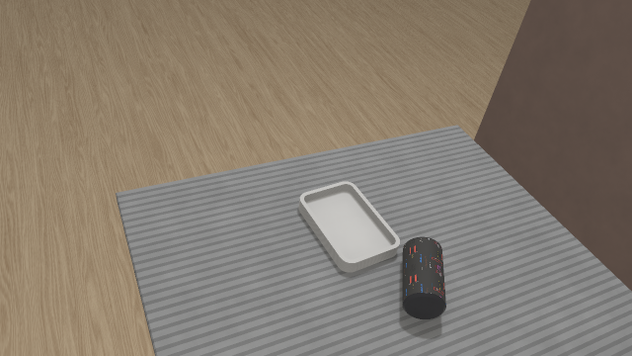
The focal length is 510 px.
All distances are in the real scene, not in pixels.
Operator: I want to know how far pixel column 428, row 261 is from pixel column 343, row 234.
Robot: Approx. 0.167 m.
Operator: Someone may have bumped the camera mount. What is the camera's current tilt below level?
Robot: Approx. 41°.
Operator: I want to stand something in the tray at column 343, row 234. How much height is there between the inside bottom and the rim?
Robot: Approx. 0.017 m.
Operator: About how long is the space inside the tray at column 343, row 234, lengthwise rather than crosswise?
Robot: Approx. 0.166 m.
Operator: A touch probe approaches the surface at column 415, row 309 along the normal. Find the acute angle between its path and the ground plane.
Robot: Approx. 0°.
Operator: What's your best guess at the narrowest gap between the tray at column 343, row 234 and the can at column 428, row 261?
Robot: Approx. 0.010 m.
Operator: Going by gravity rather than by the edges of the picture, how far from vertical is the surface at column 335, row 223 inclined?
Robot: Approx. 90°.
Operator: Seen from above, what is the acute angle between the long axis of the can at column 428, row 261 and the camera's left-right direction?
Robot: Approx. 82°.
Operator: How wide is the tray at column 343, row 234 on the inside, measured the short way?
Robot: Approx. 0.105 m.
